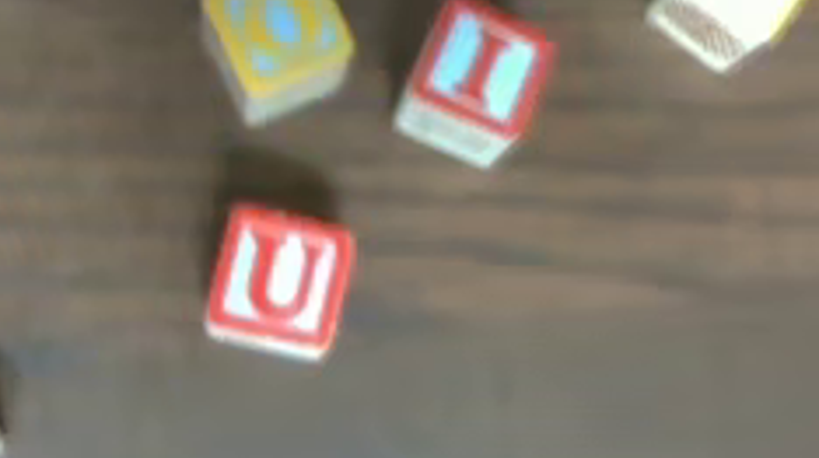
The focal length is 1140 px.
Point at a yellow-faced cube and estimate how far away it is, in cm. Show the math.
Location: (281, 47)
Endpoints: (218, 62), (337, 11)
Size in pixels = √((337 - 218)² + (62 - 11)²) = 129 px
True size ≈ 3.2 cm
Distance = focal length × true size / size in pixels = 1140 × 3.2 / 129 = 28.3 cm
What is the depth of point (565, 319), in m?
0.31
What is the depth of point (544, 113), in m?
0.32
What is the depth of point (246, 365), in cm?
29.5
